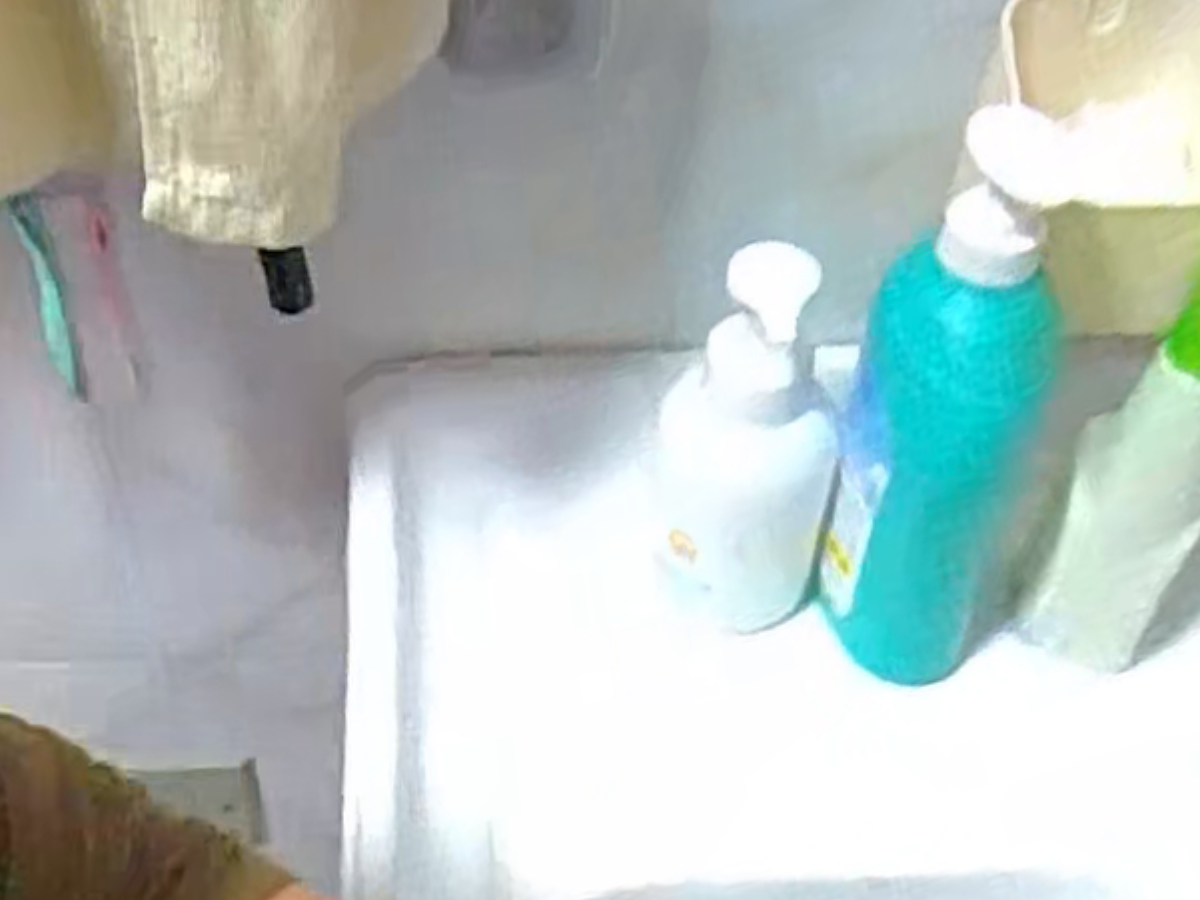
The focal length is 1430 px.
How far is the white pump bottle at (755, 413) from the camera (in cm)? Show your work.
Edge pixels: (747, 244), (747, 633)
Real size ≈ 16.8 cm
Apparent size = 633 − 244 = 389 px
Depth = focal length × real size / apparent size = 1430 × 16.8 / 389 = 61.8 cm
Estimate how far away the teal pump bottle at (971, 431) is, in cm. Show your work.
Edge pixels: (1015, 106), (885, 680)
Real size ≈ 24.4 cm
Apparent size = √((1015 − 885)² + (680 − 106)²) = 589 px
Depth = focal length × real size / apparent size = 1430 × 24.4 / 589 = 59.2 cm
